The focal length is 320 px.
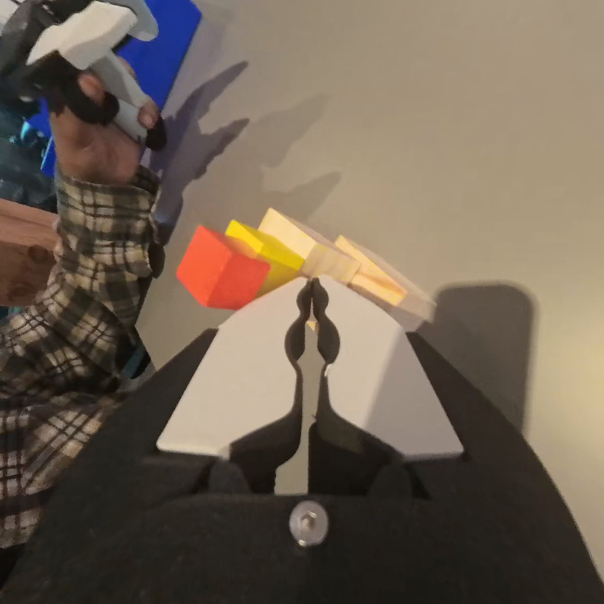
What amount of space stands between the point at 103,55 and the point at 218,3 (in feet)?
0.87

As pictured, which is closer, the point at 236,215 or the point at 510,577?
the point at 510,577

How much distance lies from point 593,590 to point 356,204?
0.22m

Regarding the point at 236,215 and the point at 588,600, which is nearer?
the point at 588,600

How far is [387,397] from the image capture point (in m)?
0.07

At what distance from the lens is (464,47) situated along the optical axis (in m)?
0.20

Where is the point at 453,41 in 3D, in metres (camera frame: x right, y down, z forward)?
(0.097, -0.165, 0.199)

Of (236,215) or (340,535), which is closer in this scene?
(340,535)

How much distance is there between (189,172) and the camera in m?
0.39

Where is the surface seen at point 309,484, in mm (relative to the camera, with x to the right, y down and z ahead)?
(6, 129, 224)

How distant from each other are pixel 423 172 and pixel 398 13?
0.13m

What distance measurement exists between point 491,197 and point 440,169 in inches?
1.47

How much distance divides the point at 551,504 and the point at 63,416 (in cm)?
43.4

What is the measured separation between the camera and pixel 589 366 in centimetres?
14.0

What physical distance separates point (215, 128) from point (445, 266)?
30.6cm

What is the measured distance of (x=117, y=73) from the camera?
0.771ft

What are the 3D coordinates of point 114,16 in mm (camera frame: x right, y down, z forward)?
(-114, -175, 200)

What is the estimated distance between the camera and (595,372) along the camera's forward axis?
139 mm

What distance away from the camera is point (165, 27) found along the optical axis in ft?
1.30

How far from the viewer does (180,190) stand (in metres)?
0.39

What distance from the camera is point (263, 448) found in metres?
0.07
